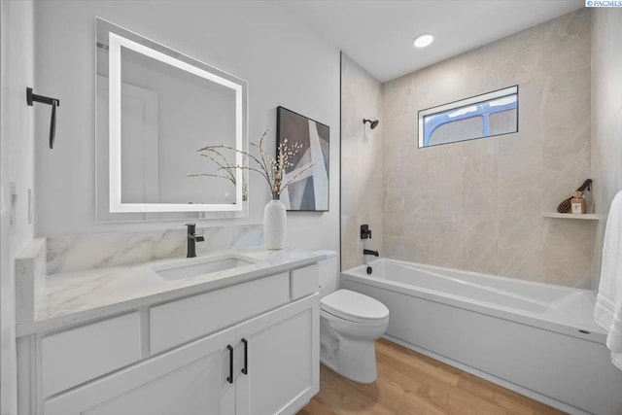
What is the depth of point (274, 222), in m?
1.546
